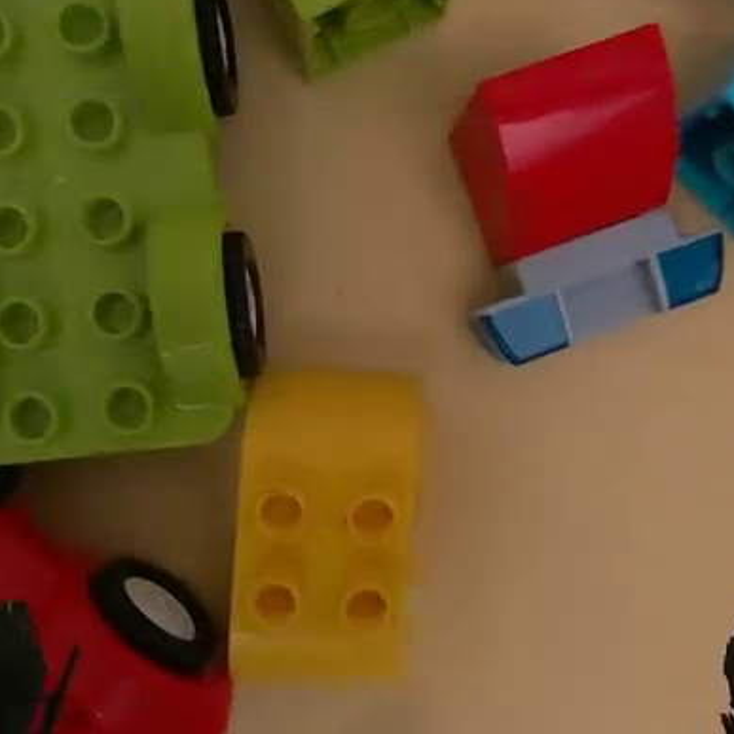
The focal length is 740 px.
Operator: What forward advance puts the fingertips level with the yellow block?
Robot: approximately 3.9cm
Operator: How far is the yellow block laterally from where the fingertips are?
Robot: left by 1.0cm
